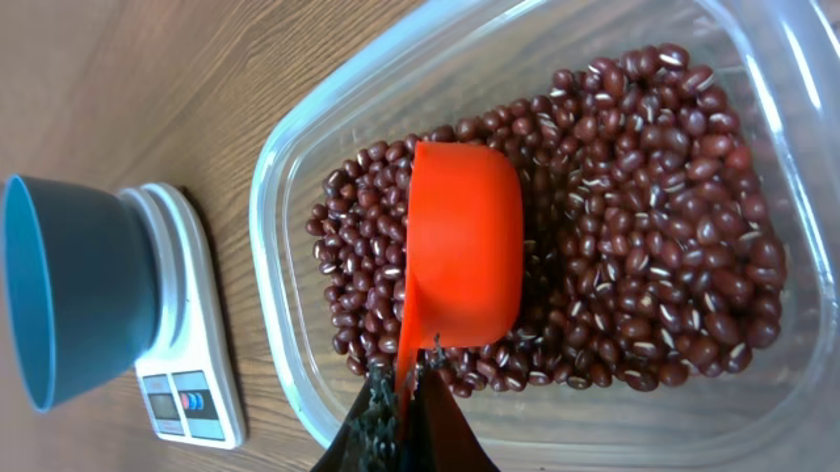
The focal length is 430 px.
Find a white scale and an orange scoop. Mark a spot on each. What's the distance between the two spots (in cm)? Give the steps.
White scale: pixel (185, 375), depth ≈ 33.2 cm
Orange scoop: pixel (465, 198), depth ≈ 11.1 cm
Offset in the image plane ≈ 22.8 cm
Depth offset = 33.2 - 11.1 = 22.1 cm
Distance = sqrt(offset in the image plane^2 + depth offset^2) = sqrt(22.8^2 + 22.1^2) = 31.8 cm
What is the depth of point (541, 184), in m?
0.132
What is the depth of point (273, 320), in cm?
15.2
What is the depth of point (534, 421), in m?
0.169
